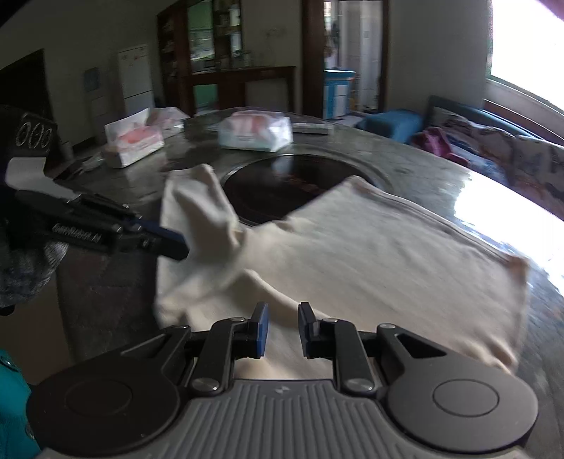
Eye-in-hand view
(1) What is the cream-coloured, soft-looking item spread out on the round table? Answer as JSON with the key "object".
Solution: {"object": "garment"}
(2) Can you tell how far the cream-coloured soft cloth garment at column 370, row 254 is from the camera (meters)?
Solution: 0.251
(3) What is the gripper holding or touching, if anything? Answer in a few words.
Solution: Nothing that can be seen
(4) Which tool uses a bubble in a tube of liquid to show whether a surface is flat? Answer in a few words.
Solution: A spirit level
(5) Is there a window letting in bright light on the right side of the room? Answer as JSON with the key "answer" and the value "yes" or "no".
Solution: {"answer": "yes"}
